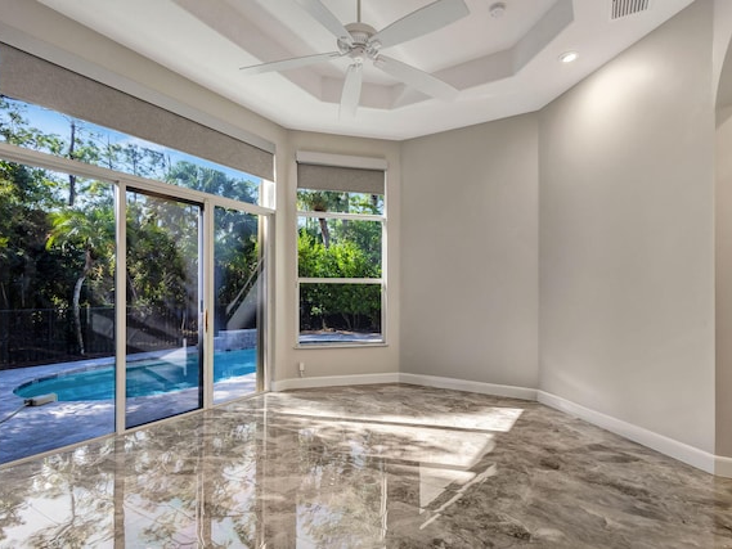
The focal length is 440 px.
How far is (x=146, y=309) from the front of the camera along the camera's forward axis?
13.0 ft

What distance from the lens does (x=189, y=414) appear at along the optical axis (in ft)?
14.0

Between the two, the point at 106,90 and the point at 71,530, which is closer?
the point at 71,530

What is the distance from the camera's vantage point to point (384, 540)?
6.98 ft

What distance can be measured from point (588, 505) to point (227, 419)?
3.04m

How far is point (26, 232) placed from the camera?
3178 millimetres

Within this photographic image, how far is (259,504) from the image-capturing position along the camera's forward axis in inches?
98.7

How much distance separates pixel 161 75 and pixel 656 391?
186 inches

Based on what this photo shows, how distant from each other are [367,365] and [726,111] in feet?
14.0

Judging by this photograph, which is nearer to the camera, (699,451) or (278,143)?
(699,451)

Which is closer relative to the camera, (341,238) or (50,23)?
(50,23)

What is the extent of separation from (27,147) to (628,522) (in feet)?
14.2

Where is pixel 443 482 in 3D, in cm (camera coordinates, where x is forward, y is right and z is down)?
(276, 48, 130)

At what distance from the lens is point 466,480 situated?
278 cm

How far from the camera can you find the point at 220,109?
4.49 m

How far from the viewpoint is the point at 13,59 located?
2.99 m

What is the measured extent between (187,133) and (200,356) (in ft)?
6.99

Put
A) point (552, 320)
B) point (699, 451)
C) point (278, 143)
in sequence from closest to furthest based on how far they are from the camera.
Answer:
point (699, 451) → point (552, 320) → point (278, 143)

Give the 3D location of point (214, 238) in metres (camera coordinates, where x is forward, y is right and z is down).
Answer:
(4.59, -1.54, -0.37)

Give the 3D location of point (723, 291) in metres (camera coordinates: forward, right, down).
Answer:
(2.75, 2.29, 0.11)

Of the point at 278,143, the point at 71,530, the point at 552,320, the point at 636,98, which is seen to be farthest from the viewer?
the point at 278,143

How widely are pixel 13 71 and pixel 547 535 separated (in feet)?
13.8

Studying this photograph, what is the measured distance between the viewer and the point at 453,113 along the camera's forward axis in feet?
15.8
